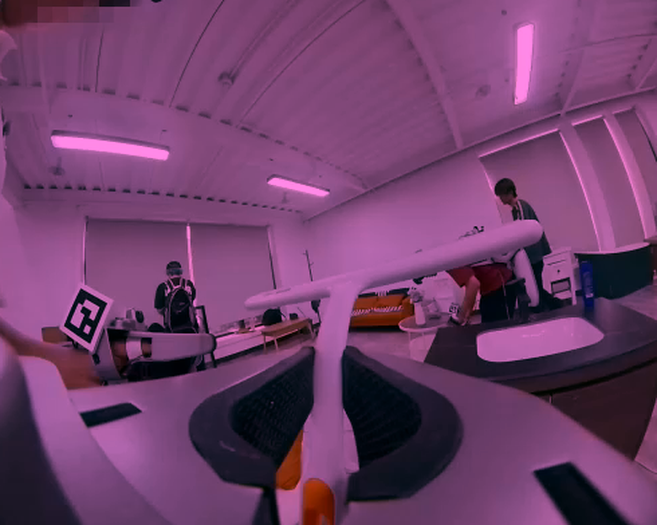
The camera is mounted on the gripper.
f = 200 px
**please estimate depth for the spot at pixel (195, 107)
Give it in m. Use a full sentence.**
The estimated depth of the spot at pixel (195, 107) from the camera is 1.42 m.

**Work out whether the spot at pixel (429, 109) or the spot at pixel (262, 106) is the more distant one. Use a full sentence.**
As for the spot at pixel (429, 109) and the spot at pixel (262, 106), the farther away is the spot at pixel (429, 109).

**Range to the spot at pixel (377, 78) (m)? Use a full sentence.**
The depth of the spot at pixel (377, 78) is 1.52 m.

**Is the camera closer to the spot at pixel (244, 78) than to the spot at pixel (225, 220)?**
Yes.

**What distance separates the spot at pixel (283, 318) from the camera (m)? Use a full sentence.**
The spot at pixel (283, 318) appears at a camera distance of 4.26 m.

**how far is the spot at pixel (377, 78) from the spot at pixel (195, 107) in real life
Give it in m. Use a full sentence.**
The segment joining the spot at pixel (195, 107) and the spot at pixel (377, 78) has a length of 1.82 m.

